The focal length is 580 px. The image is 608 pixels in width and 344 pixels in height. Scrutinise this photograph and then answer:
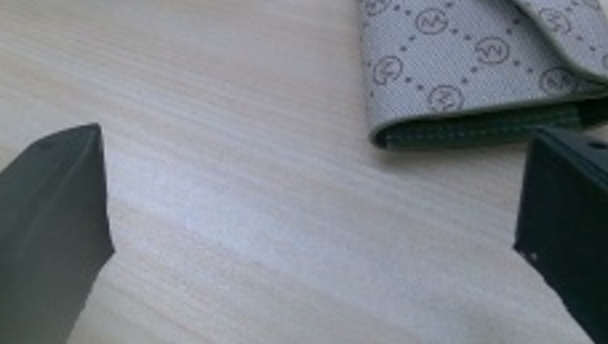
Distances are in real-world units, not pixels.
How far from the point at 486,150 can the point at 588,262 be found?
0.079 metres

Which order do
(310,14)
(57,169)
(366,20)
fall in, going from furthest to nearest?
1. (310,14)
2. (366,20)
3. (57,169)

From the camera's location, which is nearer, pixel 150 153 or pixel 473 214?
pixel 473 214

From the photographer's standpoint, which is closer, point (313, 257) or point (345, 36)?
point (313, 257)

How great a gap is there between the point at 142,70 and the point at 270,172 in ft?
0.205

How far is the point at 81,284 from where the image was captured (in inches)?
3.42

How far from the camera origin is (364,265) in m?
0.151

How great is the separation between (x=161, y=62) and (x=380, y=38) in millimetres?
77

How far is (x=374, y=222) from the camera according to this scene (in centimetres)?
15.6

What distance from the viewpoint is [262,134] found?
0.174 meters

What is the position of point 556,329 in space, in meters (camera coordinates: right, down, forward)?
(0.056, 0.035, 0.138)

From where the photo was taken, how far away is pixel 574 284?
0.089 m

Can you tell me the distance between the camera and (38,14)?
0.705 feet

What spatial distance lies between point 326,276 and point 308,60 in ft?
0.231

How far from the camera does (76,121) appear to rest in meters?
0.187

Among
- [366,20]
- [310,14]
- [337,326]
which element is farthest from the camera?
[310,14]

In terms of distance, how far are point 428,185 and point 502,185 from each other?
1.9 centimetres

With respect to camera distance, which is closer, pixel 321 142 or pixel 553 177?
pixel 553 177

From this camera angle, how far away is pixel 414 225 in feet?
0.506

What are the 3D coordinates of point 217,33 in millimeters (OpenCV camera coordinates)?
(-30, -48, 196)

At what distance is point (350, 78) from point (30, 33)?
0.125 meters

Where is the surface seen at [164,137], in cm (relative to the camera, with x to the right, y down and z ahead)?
(-4.4, -1.1, 17.9)

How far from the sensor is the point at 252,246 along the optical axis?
0.158 m
